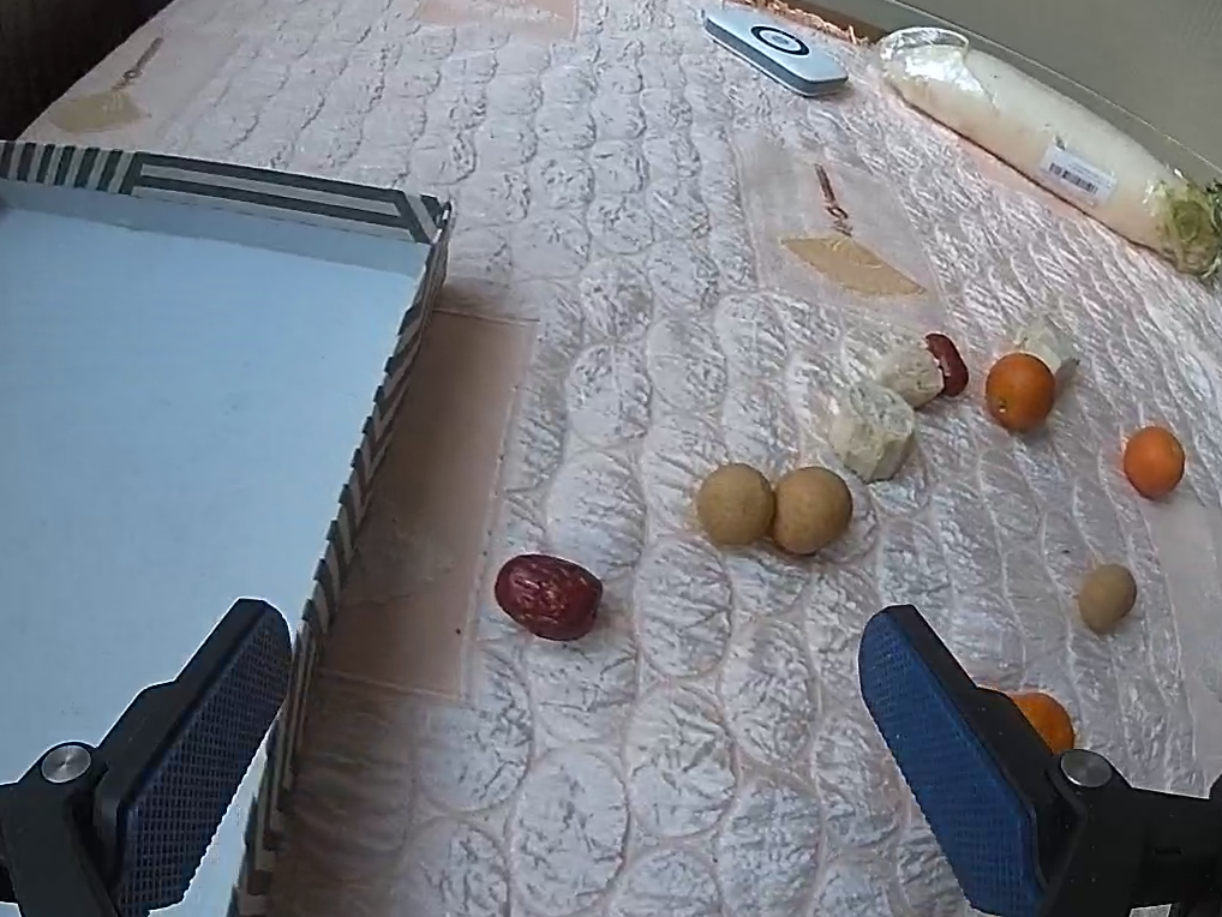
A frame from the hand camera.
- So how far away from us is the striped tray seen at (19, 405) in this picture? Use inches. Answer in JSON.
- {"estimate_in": 7.7}
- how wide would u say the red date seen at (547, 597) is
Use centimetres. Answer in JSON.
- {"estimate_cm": 2.8}
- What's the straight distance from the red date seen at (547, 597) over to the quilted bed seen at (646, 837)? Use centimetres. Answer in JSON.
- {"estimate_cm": 6.8}
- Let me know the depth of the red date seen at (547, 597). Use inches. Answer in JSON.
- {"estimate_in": 7.3}
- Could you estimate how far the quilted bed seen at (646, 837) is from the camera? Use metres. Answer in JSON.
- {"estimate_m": 0.166}
